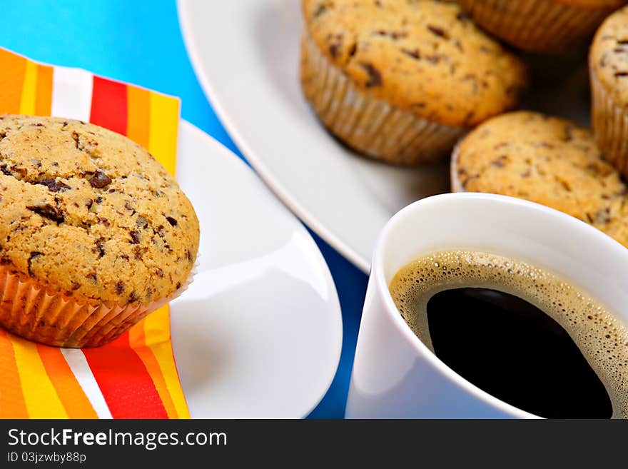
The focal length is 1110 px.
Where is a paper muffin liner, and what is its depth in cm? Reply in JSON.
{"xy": [370, 116], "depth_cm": 40.2}
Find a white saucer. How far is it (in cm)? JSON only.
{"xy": [250, 296], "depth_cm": 31.6}
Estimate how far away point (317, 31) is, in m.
0.400
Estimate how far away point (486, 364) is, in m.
0.261
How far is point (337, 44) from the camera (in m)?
0.394
